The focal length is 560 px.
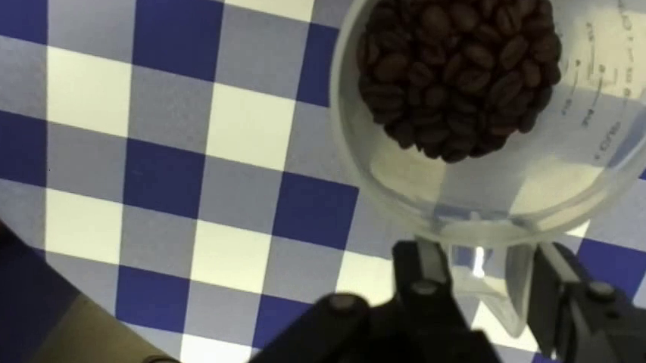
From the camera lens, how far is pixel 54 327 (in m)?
1.11

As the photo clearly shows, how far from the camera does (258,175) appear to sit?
1.051ft

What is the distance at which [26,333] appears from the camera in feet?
3.33

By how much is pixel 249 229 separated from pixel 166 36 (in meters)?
0.12

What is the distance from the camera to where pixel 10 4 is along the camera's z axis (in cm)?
30.1

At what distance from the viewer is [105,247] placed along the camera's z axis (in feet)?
1.14

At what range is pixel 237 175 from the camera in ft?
1.06

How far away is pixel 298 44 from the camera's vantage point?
0.29 meters

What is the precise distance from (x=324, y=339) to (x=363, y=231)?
0.22m

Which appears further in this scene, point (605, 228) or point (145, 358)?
point (145, 358)

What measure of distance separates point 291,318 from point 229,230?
70 mm

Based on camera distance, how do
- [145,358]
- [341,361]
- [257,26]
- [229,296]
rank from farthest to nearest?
[145,358], [229,296], [257,26], [341,361]

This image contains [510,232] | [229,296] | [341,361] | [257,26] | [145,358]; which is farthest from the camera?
[145,358]

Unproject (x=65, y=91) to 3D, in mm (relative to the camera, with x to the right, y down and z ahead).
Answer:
(-137, -48, 315)

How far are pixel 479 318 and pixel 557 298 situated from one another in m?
0.21

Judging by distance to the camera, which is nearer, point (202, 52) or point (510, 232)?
point (510, 232)

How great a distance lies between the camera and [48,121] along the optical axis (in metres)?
0.32

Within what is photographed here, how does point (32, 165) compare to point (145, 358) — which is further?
point (145, 358)

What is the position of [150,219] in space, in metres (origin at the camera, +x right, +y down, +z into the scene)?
(-0.101, 0.023, 0.338)

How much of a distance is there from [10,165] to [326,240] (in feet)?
0.60

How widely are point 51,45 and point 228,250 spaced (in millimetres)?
144

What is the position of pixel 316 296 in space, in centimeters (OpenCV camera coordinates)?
(-0.4, 7.2, 34.5)

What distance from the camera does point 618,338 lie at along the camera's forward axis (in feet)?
0.33
